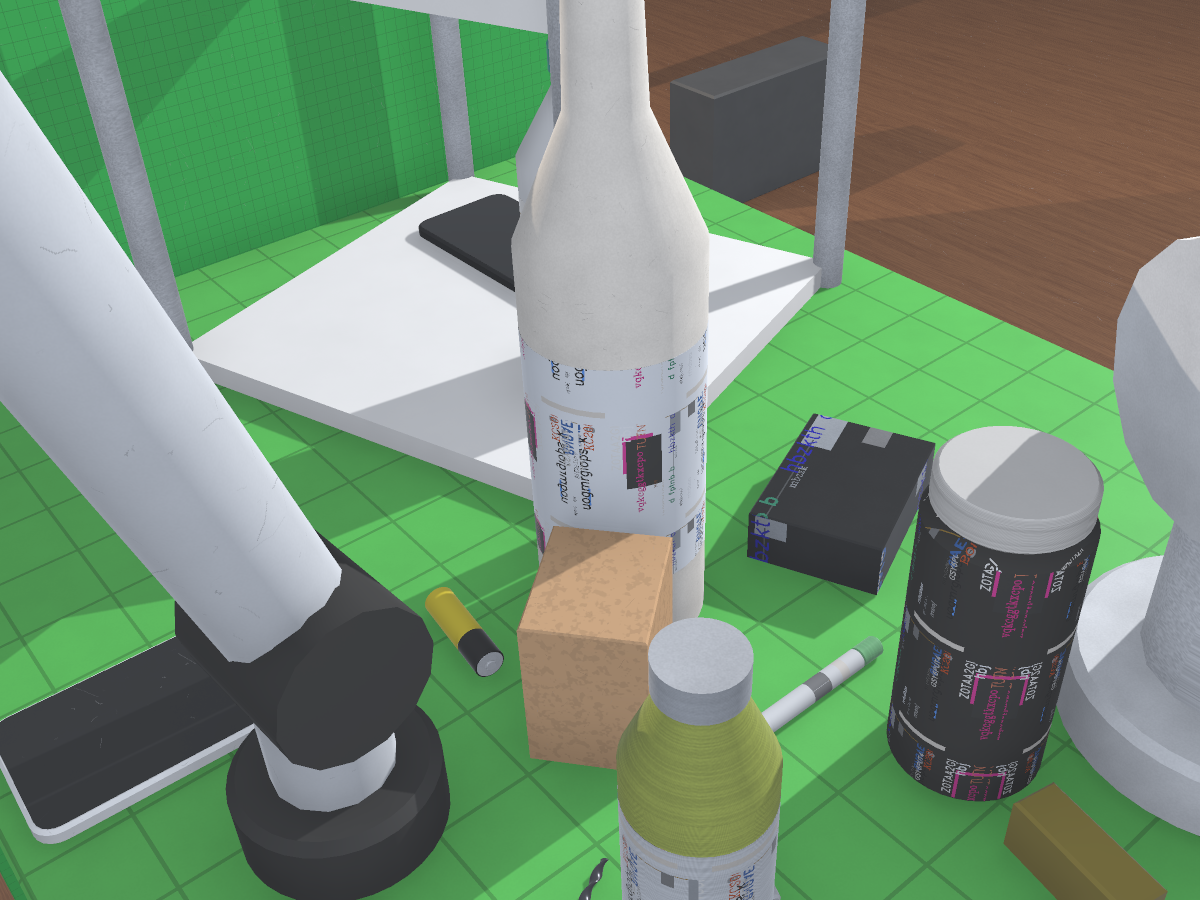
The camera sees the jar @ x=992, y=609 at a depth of 426 mm.
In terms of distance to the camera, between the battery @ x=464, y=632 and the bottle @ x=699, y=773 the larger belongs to the battery.
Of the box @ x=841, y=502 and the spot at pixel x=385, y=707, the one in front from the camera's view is the spot at pixel x=385, y=707.
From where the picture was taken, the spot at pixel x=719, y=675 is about 352 mm away.
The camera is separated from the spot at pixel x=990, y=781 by 477 mm.
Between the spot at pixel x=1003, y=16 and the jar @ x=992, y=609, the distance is 3113 mm.
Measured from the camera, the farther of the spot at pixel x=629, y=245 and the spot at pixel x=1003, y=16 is the spot at pixel x=1003, y=16.
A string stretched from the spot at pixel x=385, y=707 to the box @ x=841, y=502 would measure 258 mm.
